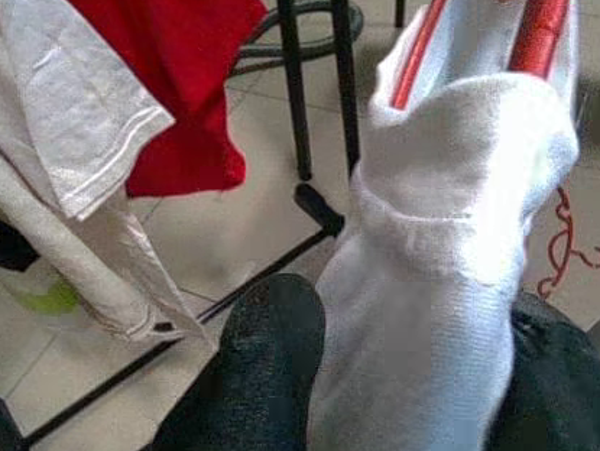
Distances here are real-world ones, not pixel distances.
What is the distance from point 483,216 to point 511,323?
0.043 ft

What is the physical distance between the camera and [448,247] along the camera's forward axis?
0.069 m

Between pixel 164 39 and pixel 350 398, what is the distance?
42.8 centimetres

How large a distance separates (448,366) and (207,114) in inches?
18.64

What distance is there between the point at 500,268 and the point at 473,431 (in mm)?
19

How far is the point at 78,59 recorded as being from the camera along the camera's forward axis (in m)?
0.411

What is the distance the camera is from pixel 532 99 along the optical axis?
0.071 metres

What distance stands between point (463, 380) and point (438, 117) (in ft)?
0.115

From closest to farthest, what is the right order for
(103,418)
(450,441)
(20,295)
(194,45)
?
(450,441) < (194,45) < (20,295) < (103,418)

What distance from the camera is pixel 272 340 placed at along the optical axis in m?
0.072

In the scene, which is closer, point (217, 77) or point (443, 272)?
point (443, 272)

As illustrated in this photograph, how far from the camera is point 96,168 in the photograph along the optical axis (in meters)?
0.462

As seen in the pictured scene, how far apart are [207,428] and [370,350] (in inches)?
0.99

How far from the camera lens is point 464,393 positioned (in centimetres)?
6.4

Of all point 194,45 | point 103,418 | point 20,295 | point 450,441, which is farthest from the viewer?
point 103,418

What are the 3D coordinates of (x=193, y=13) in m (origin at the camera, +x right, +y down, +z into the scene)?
(-0.080, -0.159, 0.458)

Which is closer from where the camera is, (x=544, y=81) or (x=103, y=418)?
(x=544, y=81)

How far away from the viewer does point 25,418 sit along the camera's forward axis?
0.965 metres

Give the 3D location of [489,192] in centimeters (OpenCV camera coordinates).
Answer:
(2.3, -0.4, 6.9)

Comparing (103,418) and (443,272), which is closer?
(443,272)

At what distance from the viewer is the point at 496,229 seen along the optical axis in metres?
0.068

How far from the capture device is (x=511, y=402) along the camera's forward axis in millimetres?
66

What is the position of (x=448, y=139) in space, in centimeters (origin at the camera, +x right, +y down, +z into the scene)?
(1.9, -1.1, 7.6)
